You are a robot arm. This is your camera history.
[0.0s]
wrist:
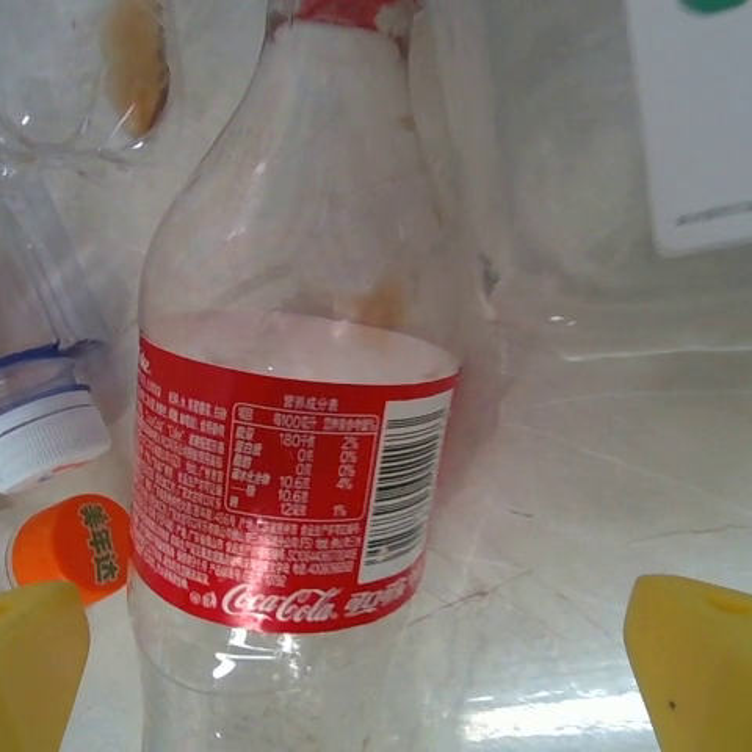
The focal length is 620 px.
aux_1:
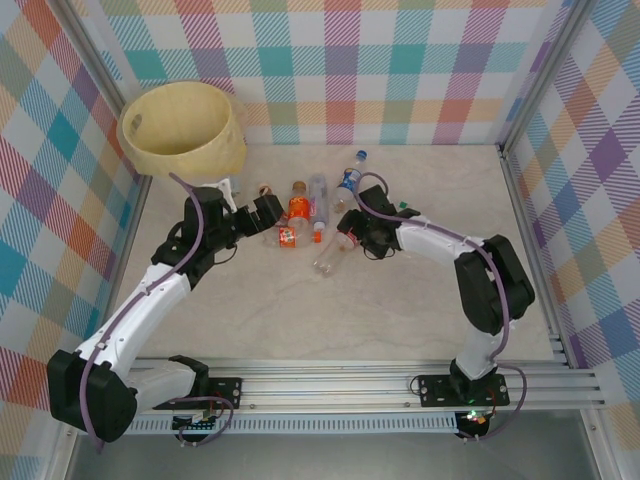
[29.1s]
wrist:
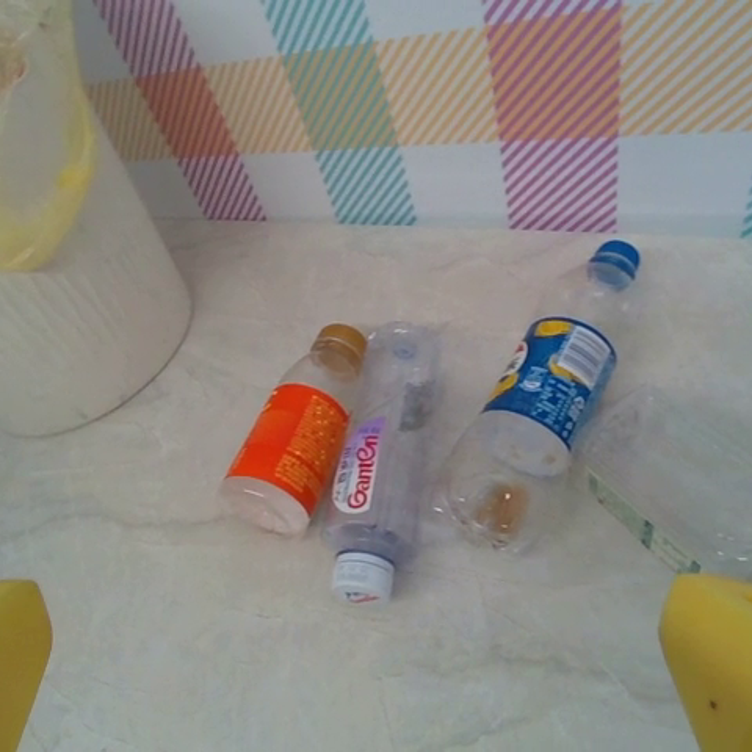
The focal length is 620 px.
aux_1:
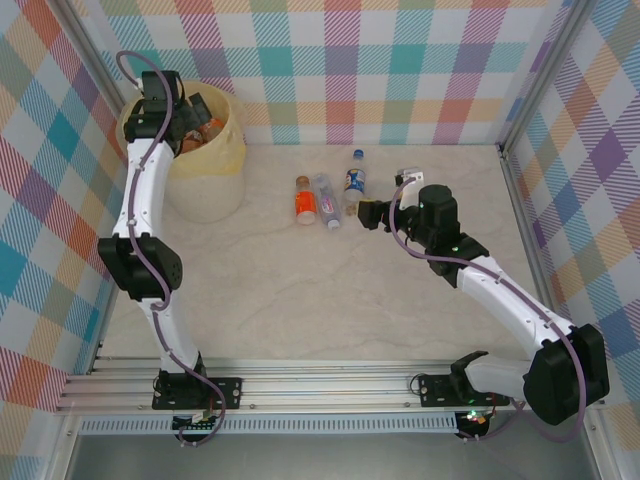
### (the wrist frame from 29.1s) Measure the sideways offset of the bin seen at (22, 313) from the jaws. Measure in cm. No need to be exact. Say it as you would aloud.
Left by twenty-three centimetres.

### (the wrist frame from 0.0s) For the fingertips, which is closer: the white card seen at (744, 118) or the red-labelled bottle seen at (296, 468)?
The red-labelled bottle.

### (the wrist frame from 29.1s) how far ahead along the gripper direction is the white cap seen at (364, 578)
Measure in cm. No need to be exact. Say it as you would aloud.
Seventeen centimetres.

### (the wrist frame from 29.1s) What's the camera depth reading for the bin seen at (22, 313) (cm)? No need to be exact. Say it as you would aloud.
Forty-three centimetres.

